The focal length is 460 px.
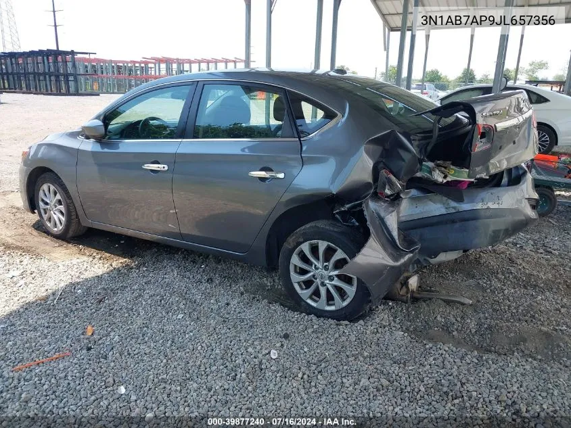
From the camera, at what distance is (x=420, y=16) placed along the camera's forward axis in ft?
63.8

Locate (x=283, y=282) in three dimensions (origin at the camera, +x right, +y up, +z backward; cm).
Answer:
(-2, -53, -350)

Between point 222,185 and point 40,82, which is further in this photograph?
point 40,82

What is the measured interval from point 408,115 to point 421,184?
1.96 ft

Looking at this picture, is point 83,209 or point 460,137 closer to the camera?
point 460,137

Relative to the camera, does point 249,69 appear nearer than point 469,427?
No

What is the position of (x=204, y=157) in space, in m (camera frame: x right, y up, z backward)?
(-0.65, 0.46, -3.65)

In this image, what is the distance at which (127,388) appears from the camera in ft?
8.64

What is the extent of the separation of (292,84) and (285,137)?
44cm

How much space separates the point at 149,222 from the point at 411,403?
2689 mm

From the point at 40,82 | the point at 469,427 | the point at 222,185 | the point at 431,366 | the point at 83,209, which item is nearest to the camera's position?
the point at 469,427

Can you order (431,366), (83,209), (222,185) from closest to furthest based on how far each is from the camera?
(431,366), (222,185), (83,209)

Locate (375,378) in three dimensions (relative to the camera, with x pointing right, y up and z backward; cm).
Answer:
(54, -98, -271)

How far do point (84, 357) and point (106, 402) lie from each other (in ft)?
1.67

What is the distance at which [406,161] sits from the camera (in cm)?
300

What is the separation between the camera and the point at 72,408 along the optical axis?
98.2 inches

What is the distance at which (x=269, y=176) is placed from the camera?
3.34 m

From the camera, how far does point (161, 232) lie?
4.09 meters

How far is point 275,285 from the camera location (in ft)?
12.8

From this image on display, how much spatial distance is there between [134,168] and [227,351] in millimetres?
1928

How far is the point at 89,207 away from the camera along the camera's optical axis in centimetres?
449

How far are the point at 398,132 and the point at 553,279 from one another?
7.02 feet

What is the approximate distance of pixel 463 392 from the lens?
2571 mm
